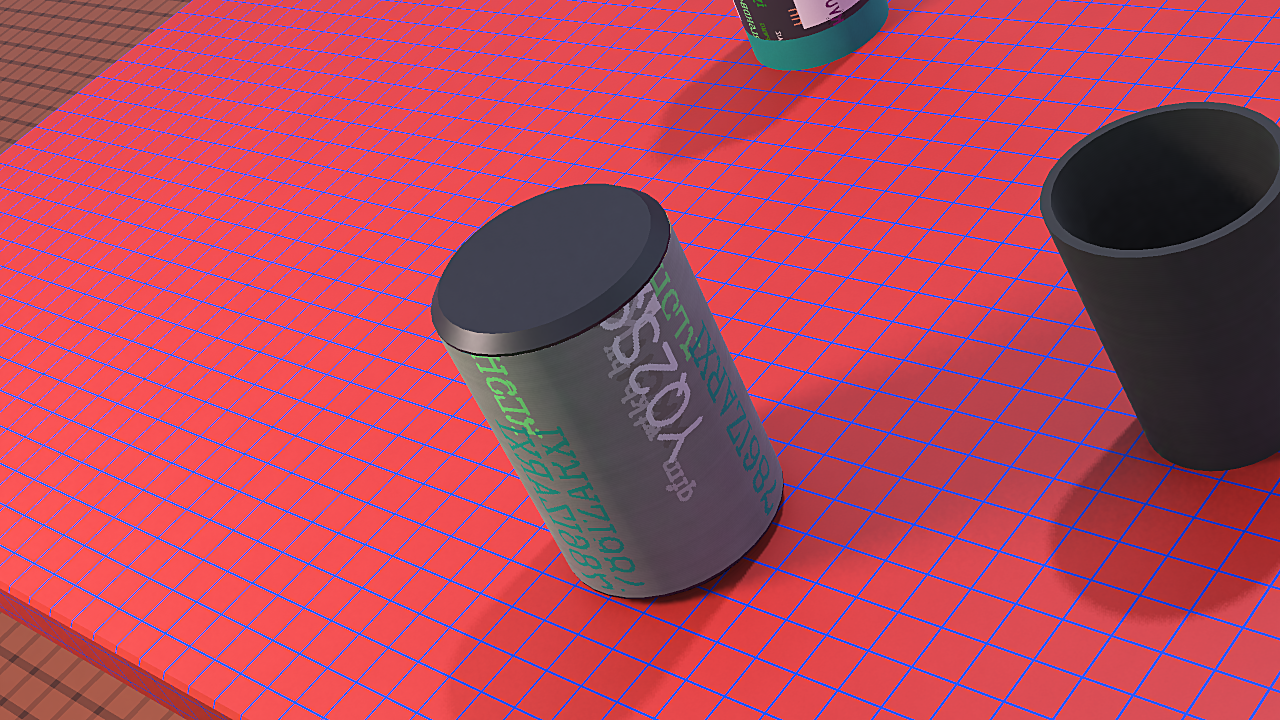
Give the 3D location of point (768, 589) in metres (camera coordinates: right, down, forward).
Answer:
(0.038, 0.068, 0.584)

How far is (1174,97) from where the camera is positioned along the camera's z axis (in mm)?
694

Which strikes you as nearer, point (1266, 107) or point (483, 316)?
point (483, 316)

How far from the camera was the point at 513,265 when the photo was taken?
1.841 ft

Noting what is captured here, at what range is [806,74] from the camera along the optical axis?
2.619ft

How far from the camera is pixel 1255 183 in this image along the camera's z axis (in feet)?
1.756

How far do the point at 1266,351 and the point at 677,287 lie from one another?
0.526 feet

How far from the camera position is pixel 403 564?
657 mm

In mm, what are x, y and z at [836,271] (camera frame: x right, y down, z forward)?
(69, -31, 690)

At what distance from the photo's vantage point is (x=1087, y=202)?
547mm

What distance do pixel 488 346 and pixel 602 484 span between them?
0.056 m

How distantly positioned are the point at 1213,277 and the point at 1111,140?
6.1cm

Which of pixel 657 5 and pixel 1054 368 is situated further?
pixel 657 5

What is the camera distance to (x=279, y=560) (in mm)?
684

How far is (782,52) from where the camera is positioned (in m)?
0.800

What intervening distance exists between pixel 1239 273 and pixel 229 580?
36.4cm

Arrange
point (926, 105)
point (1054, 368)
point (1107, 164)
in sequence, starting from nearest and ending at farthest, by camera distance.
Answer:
point (1107, 164), point (1054, 368), point (926, 105)

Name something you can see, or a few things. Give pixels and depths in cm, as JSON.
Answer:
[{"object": "can", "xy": [610, 389], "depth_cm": 54.4}]
